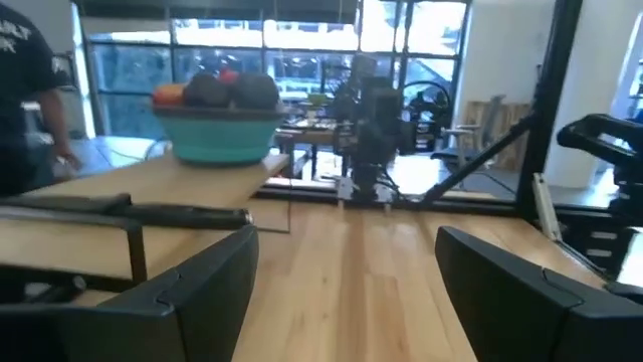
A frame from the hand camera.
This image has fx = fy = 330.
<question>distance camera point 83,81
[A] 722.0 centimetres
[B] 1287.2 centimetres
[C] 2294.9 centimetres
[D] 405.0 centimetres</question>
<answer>[D]</answer>
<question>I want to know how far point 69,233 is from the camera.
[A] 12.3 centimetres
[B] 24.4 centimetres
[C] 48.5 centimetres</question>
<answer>[B]</answer>
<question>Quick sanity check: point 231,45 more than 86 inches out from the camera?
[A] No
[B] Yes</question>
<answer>[B]</answer>
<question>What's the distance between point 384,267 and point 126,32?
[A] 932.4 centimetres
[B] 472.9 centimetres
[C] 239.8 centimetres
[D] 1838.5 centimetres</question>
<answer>[B]</answer>
